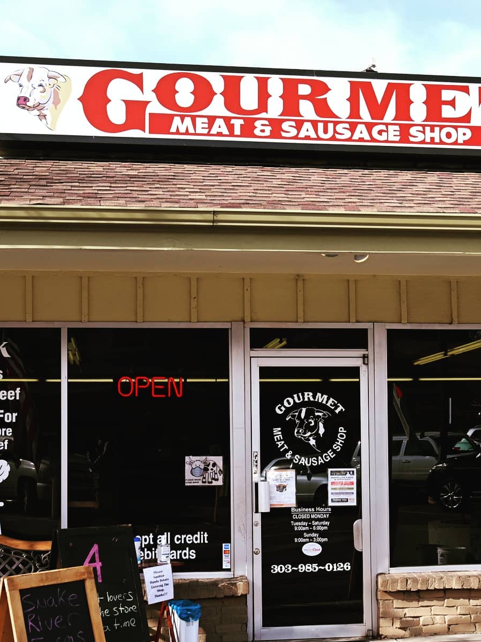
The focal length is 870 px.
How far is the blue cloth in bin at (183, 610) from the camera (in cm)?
703.5
